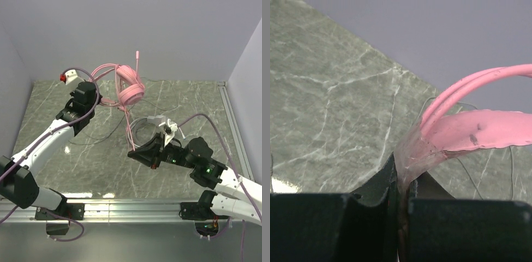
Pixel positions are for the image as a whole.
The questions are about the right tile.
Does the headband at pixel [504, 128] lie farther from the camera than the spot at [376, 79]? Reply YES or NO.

NO

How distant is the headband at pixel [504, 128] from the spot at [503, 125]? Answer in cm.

0.2 centimetres

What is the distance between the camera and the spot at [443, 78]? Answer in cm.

53.3 centimetres

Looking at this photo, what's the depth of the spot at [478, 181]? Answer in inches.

20.6 inches

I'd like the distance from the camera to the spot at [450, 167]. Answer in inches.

19.6 inches

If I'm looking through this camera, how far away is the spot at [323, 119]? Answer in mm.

409 millimetres

